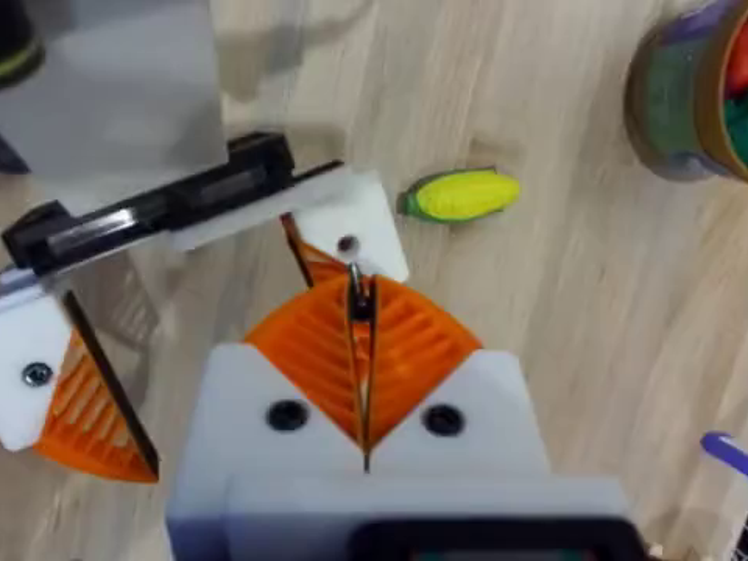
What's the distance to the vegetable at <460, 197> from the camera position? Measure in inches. 16.0 in
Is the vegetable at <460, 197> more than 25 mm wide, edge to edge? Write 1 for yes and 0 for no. 1
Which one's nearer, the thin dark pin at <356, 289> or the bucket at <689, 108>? the thin dark pin
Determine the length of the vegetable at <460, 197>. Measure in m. 0.089 m
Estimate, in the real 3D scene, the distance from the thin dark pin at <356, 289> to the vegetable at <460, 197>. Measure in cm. 23.5 cm
